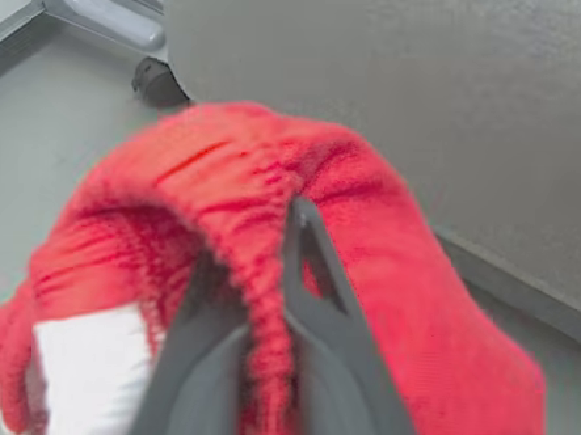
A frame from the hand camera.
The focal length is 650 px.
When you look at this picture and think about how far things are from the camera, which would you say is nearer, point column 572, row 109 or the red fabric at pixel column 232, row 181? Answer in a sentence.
Comparing point column 572, row 109 and the red fabric at pixel column 232, row 181, the smaller distance from the camera belongs to the red fabric at pixel column 232, row 181.

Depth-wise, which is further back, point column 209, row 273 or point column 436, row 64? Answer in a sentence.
As for point column 209, row 273 and point column 436, row 64, the farther away is point column 436, row 64.

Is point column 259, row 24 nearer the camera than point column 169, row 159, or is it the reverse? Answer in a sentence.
Point column 259, row 24 and point column 169, row 159 differ in depth, and the closer of them is point column 169, row 159.

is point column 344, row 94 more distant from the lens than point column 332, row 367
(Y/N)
Y

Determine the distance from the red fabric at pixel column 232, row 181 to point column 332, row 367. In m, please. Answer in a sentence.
The direct distance between the red fabric at pixel column 232, row 181 and point column 332, row 367 works out to 0.032 m.

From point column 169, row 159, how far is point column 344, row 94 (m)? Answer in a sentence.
Going straight from point column 169, row 159 to point column 344, row 94 covers 0.363 m.

